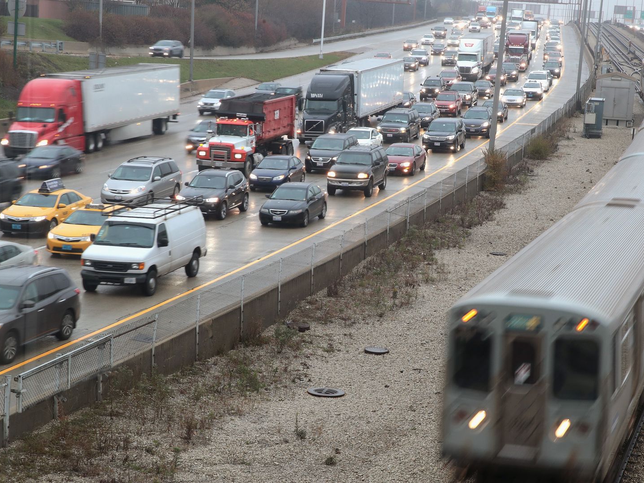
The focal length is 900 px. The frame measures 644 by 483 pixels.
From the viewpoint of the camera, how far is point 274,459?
1271 centimetres

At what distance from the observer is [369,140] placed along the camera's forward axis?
44.0m

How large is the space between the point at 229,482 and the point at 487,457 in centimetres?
358

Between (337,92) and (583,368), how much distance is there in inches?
1508

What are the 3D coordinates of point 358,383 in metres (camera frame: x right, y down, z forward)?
(0.67, 2.61, 16.52)

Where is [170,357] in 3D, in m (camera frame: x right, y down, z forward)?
(-2.74, 2.10, 16.35)

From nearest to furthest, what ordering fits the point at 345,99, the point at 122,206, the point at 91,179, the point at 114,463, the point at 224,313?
the point at 114,463, the point at 224,313, the point at 122,206, the point at 91,179, the point at 345,99

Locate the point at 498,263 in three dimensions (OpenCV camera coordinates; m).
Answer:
(5.03, 0.62, 25.38)

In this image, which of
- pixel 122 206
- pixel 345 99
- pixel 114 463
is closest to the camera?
pixel 114 463

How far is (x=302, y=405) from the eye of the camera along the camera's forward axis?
1537cm

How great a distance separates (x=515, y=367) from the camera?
10.0 meters

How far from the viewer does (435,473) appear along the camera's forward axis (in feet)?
38.8

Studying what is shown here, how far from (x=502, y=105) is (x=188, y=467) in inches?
1976

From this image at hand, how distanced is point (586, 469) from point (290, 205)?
20.1 m

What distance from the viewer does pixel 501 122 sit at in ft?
194

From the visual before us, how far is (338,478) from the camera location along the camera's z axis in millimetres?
11968

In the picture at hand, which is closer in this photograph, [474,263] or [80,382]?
[80,382]

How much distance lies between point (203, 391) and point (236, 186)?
52.0ft

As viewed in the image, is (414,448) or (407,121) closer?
(414,448)

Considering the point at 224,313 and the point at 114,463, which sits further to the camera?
the point at 224,313

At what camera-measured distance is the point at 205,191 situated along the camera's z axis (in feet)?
98.8

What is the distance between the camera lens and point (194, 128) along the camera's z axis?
46.7 m

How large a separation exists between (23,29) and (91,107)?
713 inches
